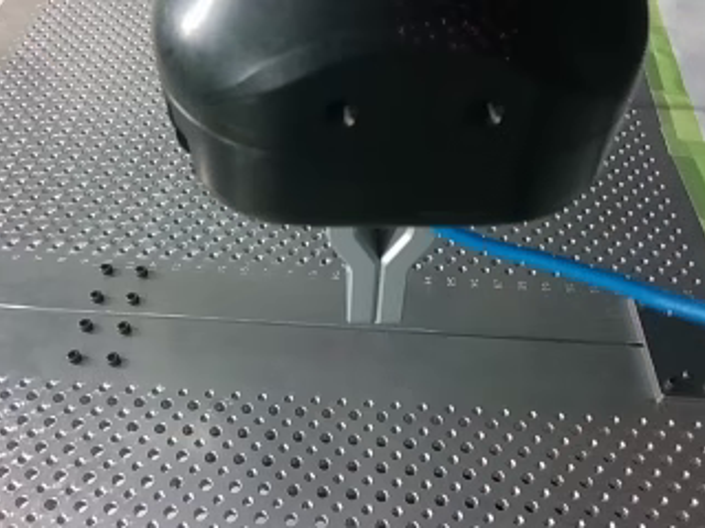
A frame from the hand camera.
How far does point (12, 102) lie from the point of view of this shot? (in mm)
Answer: ~719 millimetres
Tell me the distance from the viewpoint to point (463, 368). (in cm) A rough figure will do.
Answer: ~52 centimetres
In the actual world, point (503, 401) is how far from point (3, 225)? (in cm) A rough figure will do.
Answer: ~46 centimetres
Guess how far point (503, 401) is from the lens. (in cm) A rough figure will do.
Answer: ~50 centimetres
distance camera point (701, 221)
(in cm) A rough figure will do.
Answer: ~64 centimetres
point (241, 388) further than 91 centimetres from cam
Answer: no
